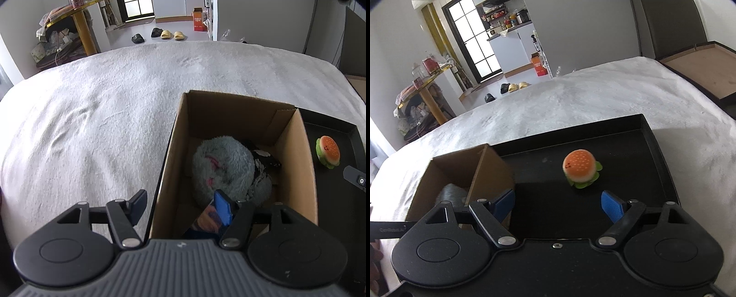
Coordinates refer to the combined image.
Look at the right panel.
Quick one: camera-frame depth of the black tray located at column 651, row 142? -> 22.3 cm
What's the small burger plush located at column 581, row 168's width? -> 4.9 cm
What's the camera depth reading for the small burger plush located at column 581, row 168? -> 22.0 cm
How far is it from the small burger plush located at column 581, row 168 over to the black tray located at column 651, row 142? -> 11.2 cm
